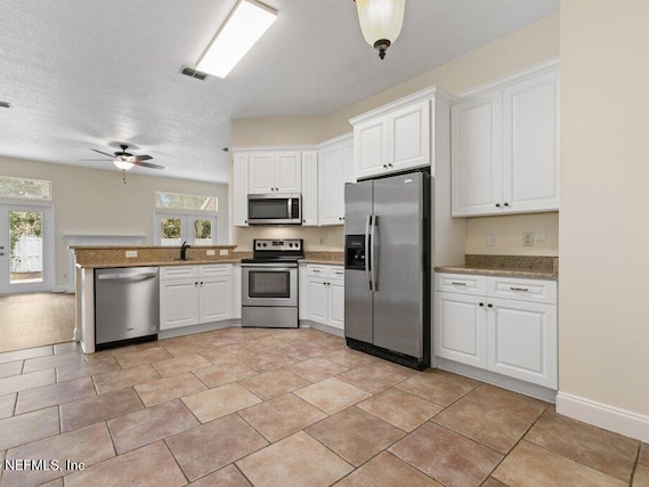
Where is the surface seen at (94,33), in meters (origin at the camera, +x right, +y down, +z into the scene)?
(-2.04, -1.85, 2.96)

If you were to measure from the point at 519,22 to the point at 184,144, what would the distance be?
5.56m

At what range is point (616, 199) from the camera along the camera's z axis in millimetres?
2039

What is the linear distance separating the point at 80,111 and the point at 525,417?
20.1ft

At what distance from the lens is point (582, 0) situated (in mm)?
2153

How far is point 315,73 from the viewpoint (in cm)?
372

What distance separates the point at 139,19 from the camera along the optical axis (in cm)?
278

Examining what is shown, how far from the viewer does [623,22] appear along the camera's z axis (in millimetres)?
2011

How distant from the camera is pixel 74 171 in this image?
7.85 m

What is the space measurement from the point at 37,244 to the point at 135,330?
5.78 meters

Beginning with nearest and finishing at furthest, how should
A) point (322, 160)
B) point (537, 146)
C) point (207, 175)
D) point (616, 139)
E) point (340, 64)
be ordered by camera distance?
1. point (616, 139)
2. point (537, 146)
3. point (340, 64)
4. point (322, 160)
5. point (207, 175)

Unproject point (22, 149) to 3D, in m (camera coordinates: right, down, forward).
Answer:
(-5.97, -1.85, 6.60)

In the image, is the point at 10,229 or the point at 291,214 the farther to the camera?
the point at 10,229

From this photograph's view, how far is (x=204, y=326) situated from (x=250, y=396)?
2.07m

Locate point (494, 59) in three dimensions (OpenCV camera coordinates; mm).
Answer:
(1588, -1717, 3163)

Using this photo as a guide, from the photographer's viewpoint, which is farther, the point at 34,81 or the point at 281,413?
the point at 34,81

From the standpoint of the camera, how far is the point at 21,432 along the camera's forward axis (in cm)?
199

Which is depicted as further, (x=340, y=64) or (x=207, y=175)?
(x=207, y=175)

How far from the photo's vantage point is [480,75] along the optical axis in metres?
3.25

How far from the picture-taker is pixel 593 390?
2122 millimetres

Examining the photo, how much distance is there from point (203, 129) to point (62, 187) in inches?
182

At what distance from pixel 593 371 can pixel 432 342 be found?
3.84ft

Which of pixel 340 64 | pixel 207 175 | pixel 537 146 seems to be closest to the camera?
pixel 537 146
